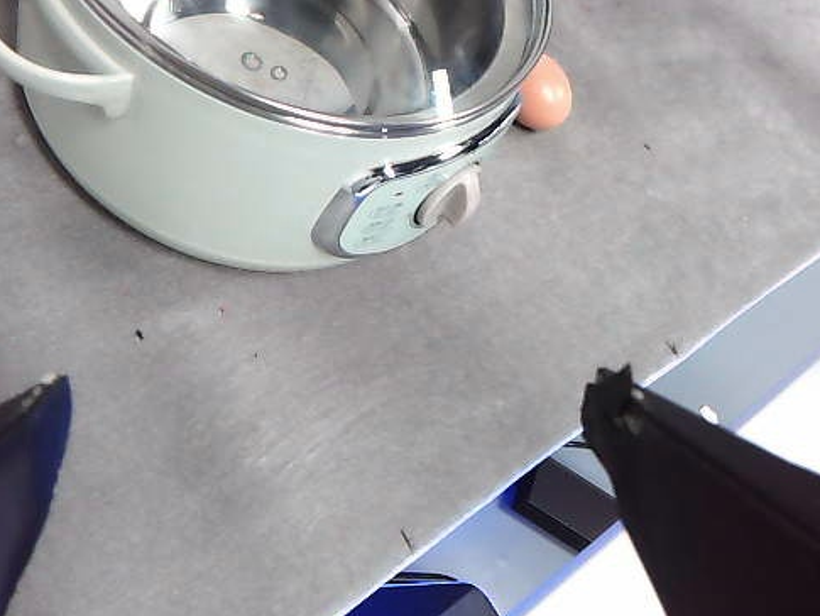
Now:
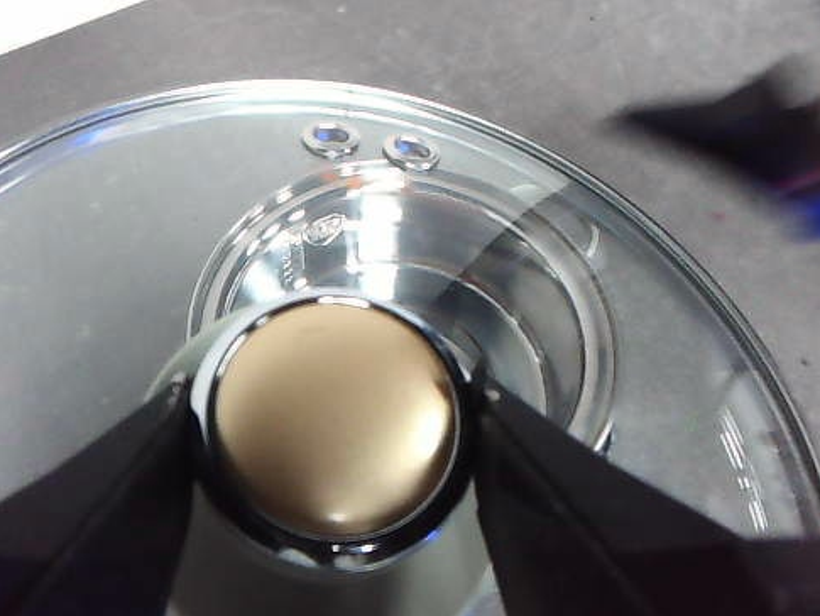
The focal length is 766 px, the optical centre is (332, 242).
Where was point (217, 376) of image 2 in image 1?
moved
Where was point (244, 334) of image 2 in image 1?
moved
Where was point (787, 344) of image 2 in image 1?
[618, 129]
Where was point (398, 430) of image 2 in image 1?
out of view
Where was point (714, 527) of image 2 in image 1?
on the gripper
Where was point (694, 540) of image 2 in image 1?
on the gripper
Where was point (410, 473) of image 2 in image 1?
out of view
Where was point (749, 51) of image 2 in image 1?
out of view
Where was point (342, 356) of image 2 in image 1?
out of view
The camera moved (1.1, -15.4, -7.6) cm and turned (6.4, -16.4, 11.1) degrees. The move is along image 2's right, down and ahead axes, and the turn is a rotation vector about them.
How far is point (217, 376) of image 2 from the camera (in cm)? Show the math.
In image 1: it moved, so can't triangulate
Depth by eye ≈ 11.7 cm
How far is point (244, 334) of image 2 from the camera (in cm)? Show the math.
In image 1: it moved, so can't triangulate
Depth by eye ≈ 12.0 cm
